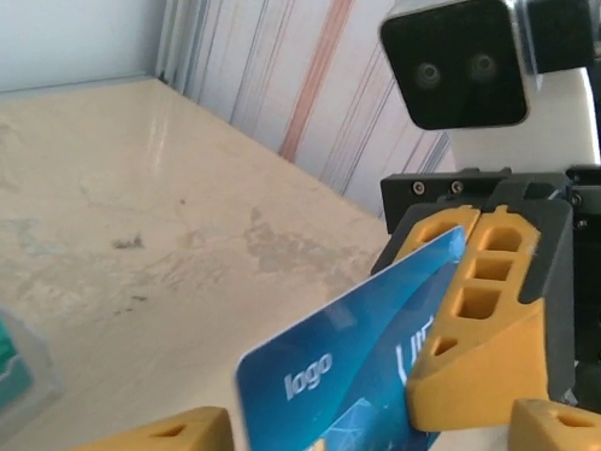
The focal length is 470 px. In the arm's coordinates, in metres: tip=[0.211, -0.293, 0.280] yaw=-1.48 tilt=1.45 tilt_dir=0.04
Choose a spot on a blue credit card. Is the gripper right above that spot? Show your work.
Blue credit card: pixel (343, 410)
Spot straight below the gripper: (361, 428)
Offset right in the image ≈ -0.005 m
Offset up in the image ≈ 0.000 m
Image right, in the arm's axes = (cos(yaw), sin(yaw)) = (cos(-1.48), sin(-1.48)) = (0.091, -0.996)
Image up, in the arm's axes = (-sin(yaw), cos(yaw)) = (0.996, 0.091)
Move = offset right × image right + offset up × image up = -0.005 × (0.091, -0.996) + 0.000 × (0.996, 0.091) = (0.000, 0.005) m
New position = tip + move = (0.211, -0.293) + (0.000, 0.005) = (0.211, -0.288) m
Length of the move = √(0.000² + 0.005²) = 0.005 m
Lined up (within 0.02 m)? 0.005 < 0.02, so yes
